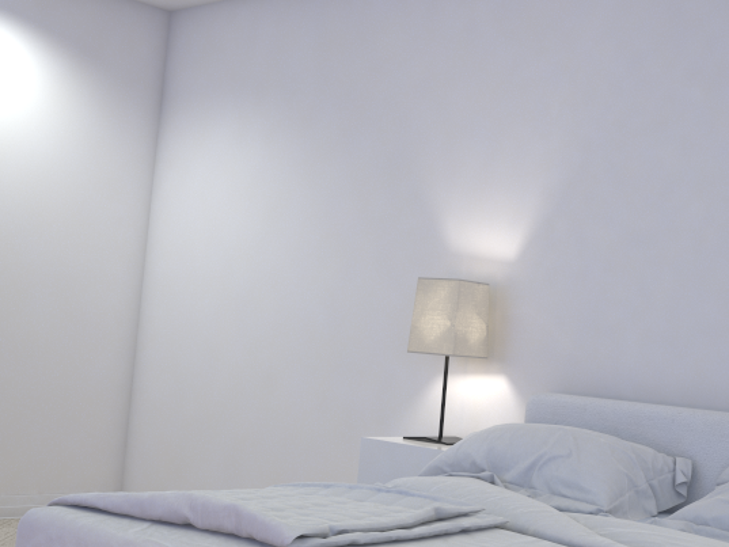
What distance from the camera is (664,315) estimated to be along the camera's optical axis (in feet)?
12.7

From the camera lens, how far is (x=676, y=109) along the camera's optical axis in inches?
155

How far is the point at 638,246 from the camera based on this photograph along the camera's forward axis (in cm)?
398

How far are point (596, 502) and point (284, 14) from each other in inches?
118

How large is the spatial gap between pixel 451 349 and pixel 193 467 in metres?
1.90

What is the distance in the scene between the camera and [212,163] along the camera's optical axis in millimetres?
5748

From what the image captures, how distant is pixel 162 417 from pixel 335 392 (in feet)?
3.98

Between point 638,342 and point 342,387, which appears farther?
point 342,387

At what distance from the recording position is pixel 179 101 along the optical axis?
5.99 metres

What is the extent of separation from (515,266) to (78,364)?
244 cm

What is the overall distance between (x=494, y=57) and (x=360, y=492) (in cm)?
210

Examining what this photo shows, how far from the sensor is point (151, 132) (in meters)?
6.07

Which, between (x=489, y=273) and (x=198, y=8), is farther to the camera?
(x=198, y=8)

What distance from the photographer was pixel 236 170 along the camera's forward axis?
5.61 metres

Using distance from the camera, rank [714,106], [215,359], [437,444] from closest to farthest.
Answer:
[714,106] < [437,444] < [215,359]

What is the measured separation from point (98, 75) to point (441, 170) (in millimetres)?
2045

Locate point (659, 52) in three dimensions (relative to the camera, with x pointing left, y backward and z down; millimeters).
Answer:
(-996, -4001, -749)

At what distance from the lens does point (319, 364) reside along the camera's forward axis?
16.6 ft

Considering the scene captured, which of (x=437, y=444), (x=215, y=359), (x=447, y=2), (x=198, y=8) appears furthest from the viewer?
(x=198, y=8)

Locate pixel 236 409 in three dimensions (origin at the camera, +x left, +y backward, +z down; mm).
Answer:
(565, -5425, 605)

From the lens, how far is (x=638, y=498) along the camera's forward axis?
11.3 ft

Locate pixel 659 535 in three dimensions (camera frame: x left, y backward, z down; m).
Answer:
(-0.66, -2.65, 0.59)

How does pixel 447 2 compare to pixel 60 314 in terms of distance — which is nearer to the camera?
pixel 447 2
